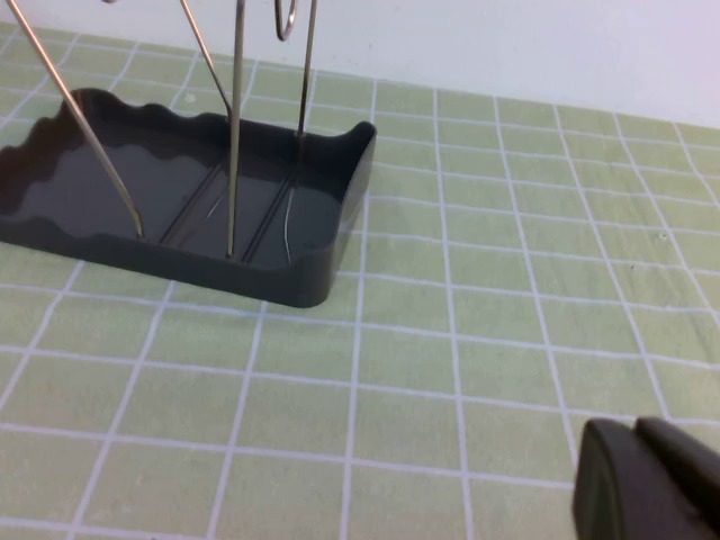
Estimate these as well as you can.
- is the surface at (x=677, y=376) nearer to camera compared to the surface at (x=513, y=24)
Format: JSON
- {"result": true}
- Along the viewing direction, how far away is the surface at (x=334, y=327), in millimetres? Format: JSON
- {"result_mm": 340}
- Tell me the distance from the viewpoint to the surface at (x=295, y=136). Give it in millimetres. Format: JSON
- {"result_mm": 452}
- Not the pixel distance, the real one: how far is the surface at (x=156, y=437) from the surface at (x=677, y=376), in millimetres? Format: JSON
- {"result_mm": 253}
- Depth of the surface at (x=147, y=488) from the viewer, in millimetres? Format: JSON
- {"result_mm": 263}
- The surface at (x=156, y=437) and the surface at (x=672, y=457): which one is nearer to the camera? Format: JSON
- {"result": "surface at (x=672, y=457)"}
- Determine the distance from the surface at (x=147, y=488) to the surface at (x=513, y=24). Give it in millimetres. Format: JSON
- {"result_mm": 433}
